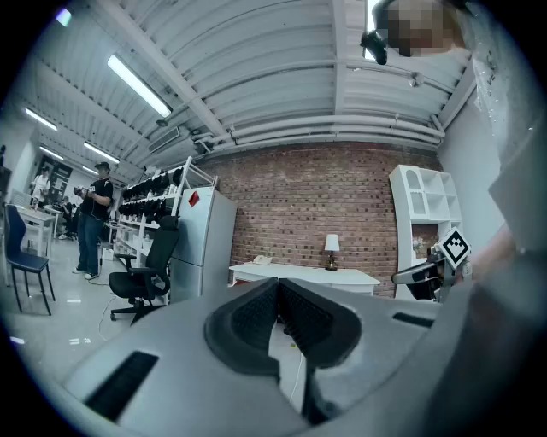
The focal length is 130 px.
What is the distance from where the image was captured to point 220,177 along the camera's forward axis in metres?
2.09

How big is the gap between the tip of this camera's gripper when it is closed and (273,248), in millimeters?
1508

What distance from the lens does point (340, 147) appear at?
1.65 meters

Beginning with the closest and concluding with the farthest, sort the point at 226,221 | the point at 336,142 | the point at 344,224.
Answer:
the point at 344,224 → the point at 226,221 → the point at 336,142

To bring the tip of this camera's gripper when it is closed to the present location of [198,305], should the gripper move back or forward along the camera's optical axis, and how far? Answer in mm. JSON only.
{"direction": "back", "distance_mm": 52}

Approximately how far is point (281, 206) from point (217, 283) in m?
1.24

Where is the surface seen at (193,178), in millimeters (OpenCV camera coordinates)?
(-1213, -555, 1693)

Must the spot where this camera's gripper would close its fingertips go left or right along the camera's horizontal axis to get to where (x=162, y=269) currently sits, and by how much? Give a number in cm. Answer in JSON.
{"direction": "left", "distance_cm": 103.3}

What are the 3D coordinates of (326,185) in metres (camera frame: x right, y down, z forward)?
(0.671, -0.393, 1.575)

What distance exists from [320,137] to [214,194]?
171.9cm

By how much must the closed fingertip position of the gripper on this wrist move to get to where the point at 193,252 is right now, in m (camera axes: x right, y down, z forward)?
(-0.839, 0.319, 1.051)

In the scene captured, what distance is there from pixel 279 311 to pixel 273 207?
1.61 meters

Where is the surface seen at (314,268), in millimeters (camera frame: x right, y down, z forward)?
(440, 581, 1325)

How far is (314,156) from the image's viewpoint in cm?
172.1

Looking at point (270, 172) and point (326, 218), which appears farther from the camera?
point (270, 172)

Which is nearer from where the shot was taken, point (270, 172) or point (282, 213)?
point (282, 213)

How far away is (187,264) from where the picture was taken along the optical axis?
3.769ft

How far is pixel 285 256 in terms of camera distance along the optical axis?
1516 millimetres

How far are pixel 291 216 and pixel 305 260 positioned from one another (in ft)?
1.88

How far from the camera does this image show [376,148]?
1.49 meters

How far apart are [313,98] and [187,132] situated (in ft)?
7.10

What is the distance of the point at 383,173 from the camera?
1.39 m

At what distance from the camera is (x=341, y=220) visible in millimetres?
1432

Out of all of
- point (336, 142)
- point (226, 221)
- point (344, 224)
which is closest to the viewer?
point (344, 224)

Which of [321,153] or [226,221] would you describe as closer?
[226,221]

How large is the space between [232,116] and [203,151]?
0.87 meters

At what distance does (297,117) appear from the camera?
68.68 inches
